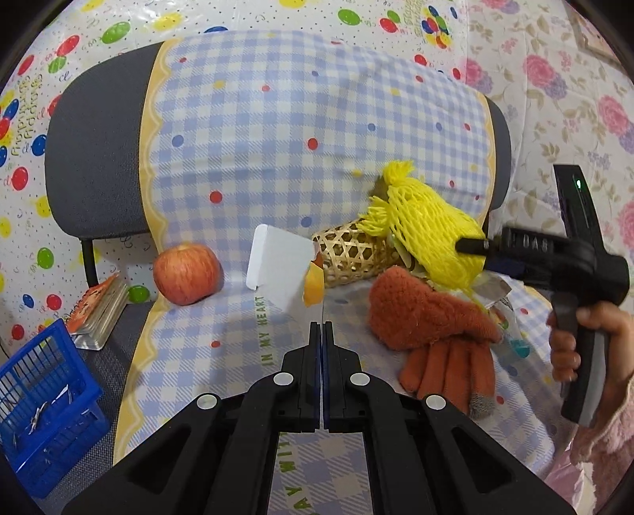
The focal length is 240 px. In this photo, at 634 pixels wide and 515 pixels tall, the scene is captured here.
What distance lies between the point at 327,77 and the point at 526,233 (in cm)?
27.5

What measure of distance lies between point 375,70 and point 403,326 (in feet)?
1.099

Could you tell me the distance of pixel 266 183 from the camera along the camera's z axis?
0.264 metres

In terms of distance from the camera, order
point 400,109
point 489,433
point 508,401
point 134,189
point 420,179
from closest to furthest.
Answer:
point 489,433 → point 508,401 → point 134,189 → point 400,109 → point 420,179

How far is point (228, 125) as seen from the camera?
223mm

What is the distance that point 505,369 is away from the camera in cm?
17.9

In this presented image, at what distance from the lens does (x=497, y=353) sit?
7.78 inches

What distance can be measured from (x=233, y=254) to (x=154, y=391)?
0.632 ft

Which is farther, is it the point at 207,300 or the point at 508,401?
the point at 207,300

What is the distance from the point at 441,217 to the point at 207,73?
31.0 cm

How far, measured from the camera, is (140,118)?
7.30 inches

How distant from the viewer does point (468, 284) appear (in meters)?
0.208

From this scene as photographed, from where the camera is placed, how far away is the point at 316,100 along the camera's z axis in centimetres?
24.0

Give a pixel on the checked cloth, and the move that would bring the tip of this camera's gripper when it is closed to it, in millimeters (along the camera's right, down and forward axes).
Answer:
[277, 139], offset (-46, -182, 114)

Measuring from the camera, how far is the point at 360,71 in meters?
0.246

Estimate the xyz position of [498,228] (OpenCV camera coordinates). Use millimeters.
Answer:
(538, -126, 583)

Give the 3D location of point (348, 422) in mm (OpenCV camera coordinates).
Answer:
(9, 46, 64)

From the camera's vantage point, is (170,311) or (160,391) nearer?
(160,391)
